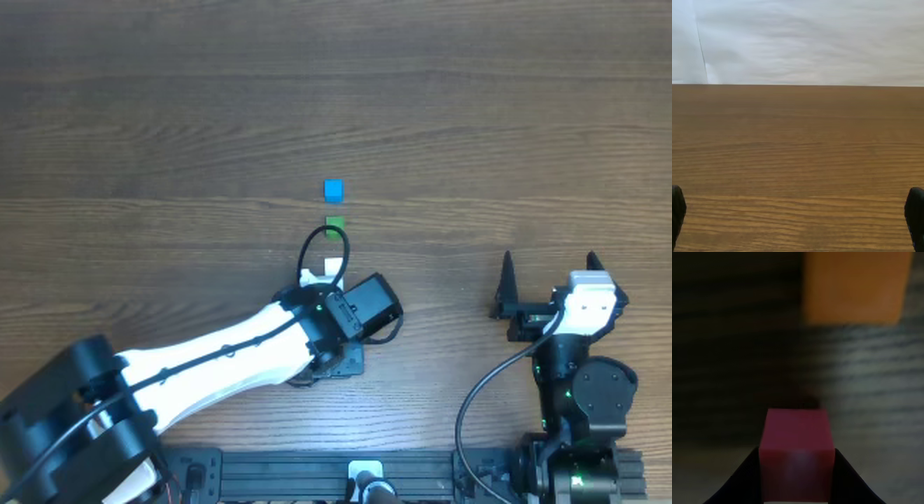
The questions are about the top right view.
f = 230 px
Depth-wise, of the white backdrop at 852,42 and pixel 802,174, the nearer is pixel 802,174.
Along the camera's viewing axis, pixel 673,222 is 3.6 inches out.
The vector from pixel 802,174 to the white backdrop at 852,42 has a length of 15.1 inches.
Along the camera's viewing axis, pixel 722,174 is 13.6 inches out.
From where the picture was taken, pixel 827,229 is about 10.7 inches away.
